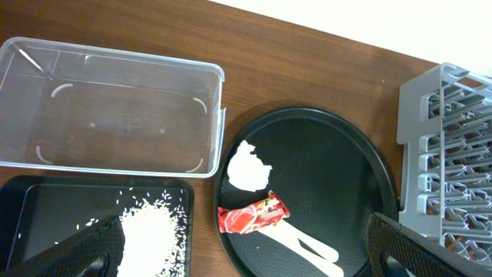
On the horizontal interval spanning the centers of the rice and the tissue, which end, right or left, is the rice at?
[a] left
[b] right
[a] left
If the screen darkens row by row starting at the top, which of the rice or the tissue goes dark first?
[a] the tissue
[b] the rice
[a] the tissue
If a hook dragged the shallow black tray located at (46,208) horizontally until it reached the nearer side edge of the picture, would it move right or left?
[a] right
[b] left
[b] left
If the arm must stay on the far side of the tissue from the rice, which side of the tissue should it be on, left or right?
[a] right
[b] left
[a] right
To put the shallow black tray located at (46,208) at the image centre by sliding the object itself, should it move left or right?
[a] left
[b] right
[b] right
